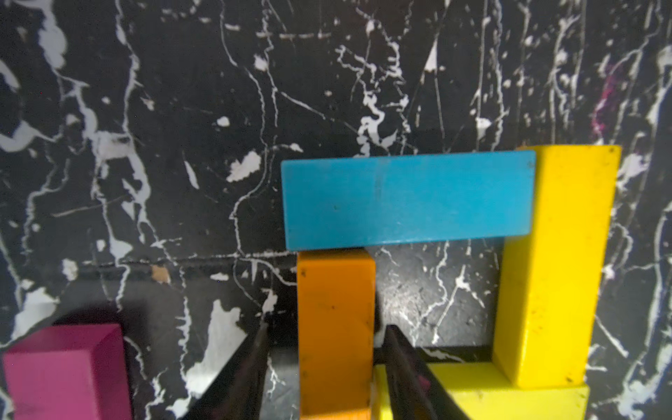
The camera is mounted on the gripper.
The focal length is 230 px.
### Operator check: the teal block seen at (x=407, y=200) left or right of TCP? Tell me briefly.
Right, I think.

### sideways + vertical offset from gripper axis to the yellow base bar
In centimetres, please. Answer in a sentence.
Shift it 7.2 centimeters to the right and 2.0 centimeters down.

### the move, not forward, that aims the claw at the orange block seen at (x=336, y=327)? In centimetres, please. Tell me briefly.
Roughly 0.3 centimeters to the right and 1.2 centimeters up.

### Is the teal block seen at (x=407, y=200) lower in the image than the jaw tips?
No.

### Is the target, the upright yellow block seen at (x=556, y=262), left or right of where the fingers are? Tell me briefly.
The upright yellow block seen at (x=556, y=262)? right.

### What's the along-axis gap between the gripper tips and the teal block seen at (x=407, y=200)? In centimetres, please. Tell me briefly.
1.0 centimeters in the pointing direction.

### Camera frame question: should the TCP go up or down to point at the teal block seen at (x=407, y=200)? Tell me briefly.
Up from the camera's view.

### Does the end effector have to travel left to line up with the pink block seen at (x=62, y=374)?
Yes

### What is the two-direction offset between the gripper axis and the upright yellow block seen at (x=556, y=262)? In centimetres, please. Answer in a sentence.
In the end effector's frame, pointing the fingers straight at the upright yellow block seen at (x=556, y=262) calls for a shift of 8.4 centimeters to the right and 3.1 centimeters up.

